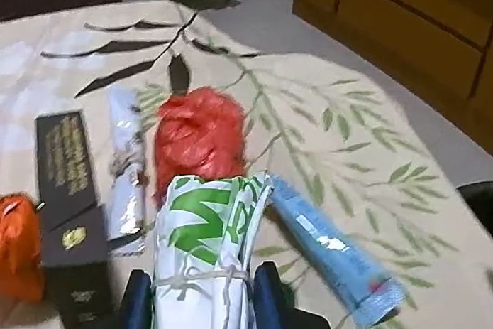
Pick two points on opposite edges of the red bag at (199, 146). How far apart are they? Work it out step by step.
Real span ≈ 4.5 cm
Edges: (153, 146), (245, 146)
Span in pixels = 245 − 153 = 92 px
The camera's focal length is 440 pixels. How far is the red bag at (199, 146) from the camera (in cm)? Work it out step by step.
Depth = focal length × real span / span in pixels = 440 × 4.5 / 92 = 21.5 cm
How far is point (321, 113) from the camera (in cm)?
28.3
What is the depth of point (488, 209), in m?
0.39
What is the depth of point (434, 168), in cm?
24.1
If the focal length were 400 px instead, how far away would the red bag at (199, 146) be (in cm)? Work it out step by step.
Depth = focal length × real span / span in pixels = 400 × 4.5 / 92 = 19.6 cm
